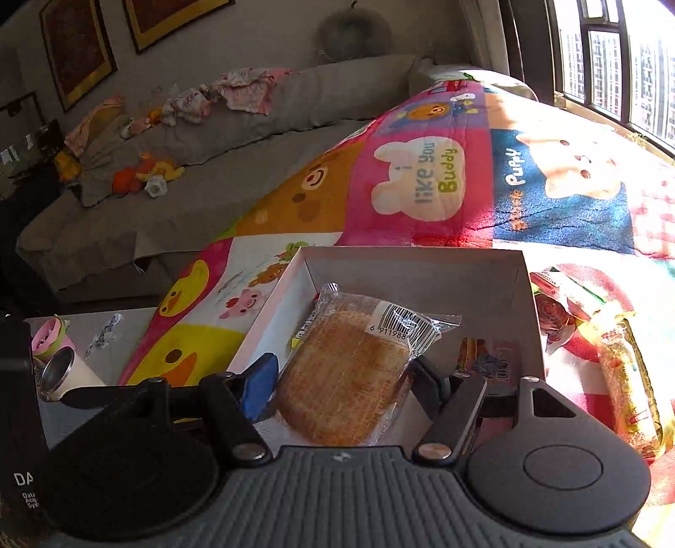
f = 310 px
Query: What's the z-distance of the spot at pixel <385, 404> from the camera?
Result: Depth: 0.111 meters.
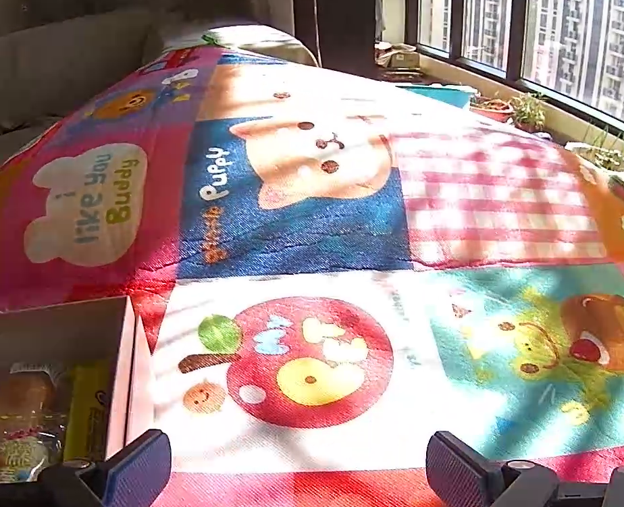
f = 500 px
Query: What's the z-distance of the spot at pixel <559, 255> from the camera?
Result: Depth: 0.430 meters.
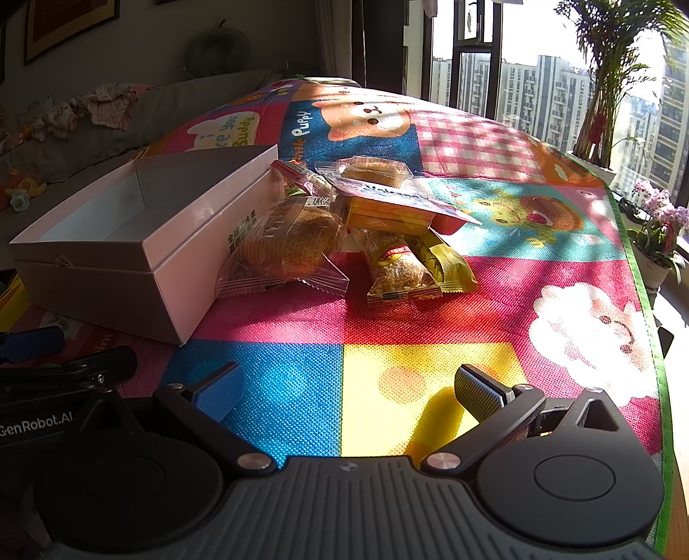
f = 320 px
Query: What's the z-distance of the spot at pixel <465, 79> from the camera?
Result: Depth: 2.724 meters.
